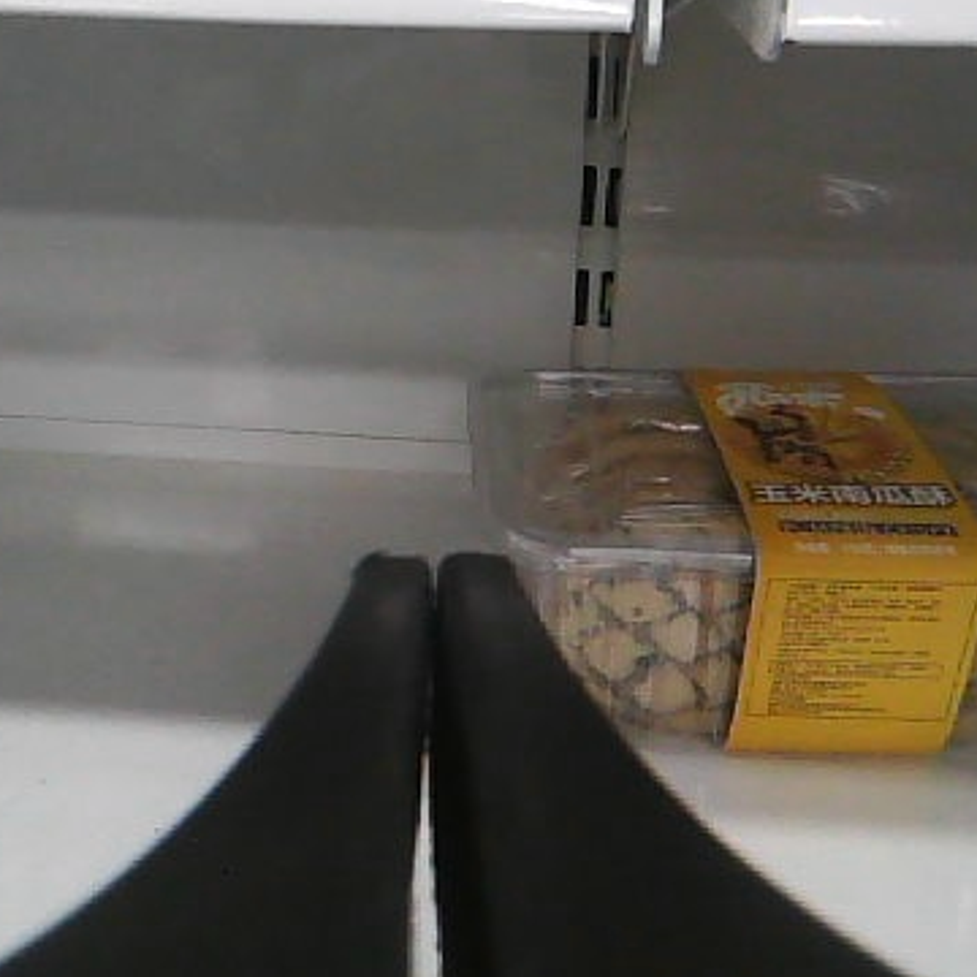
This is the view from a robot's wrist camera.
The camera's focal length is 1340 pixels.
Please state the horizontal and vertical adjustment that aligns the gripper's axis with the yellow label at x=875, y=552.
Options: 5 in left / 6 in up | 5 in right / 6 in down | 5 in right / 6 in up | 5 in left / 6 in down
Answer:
5 in right / 6 in down
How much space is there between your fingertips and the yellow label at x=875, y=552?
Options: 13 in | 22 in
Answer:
13 in
